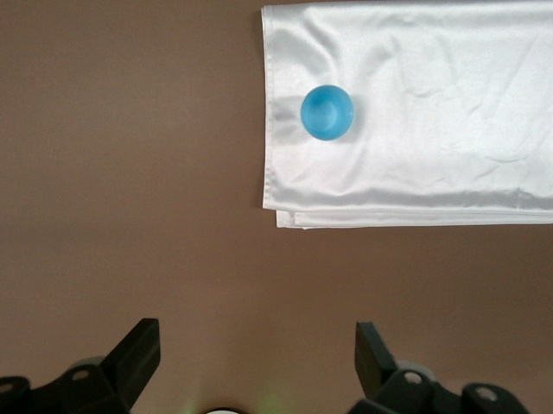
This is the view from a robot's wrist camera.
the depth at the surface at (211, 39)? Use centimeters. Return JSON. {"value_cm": 52.0}
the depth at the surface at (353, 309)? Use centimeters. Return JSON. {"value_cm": 62.7}
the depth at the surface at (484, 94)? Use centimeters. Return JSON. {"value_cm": 53.4}
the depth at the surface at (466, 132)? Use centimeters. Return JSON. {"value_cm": 54.8}
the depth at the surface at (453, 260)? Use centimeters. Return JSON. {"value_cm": 60.3}
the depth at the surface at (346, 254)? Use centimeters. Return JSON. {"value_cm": 60.2}
